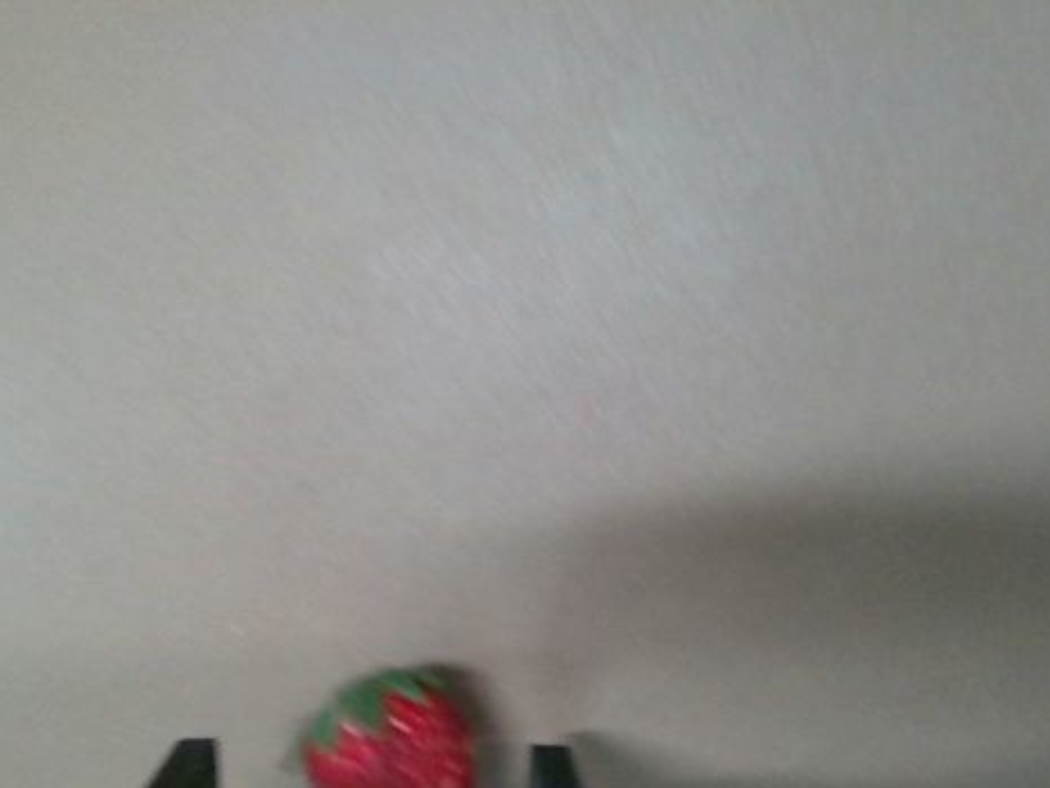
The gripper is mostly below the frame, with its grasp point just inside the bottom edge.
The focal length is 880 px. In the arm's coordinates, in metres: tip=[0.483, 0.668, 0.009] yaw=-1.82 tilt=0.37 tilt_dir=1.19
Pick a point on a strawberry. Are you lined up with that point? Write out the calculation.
Strawberry: pixel (387, 759)
Going straight down, the gripper lands at: (384, 779)
Gap right in the picture ~ 0.000 m
Gap up in the picture ~ 0.003 m
Picture right, in the arm's axes = (cos(yaw), sin(yaw)) = (cos(-1.82), sin(-1.82)) = (-0.247, -0.969)
Picture up, in the arm's axes = (-sin(yaw), cos(yaw)) = (0.969, -0.247)
Move = gap right * picture right + gap up * picture up = 0.000 * (-0.247, -0.969) + 0.003 * (0.969, -0.247) = (0.003, -0.001) m
Target = tip + move = (0.483, 0.668) + (0.003, -0.001) = (0.486, 0.667) m
Distance to move = sqrt(0.003**2 + (-0.001)**2) = 0.003 m
Lined up (within 0.02 m)? 0.003 < 0.02, so yes
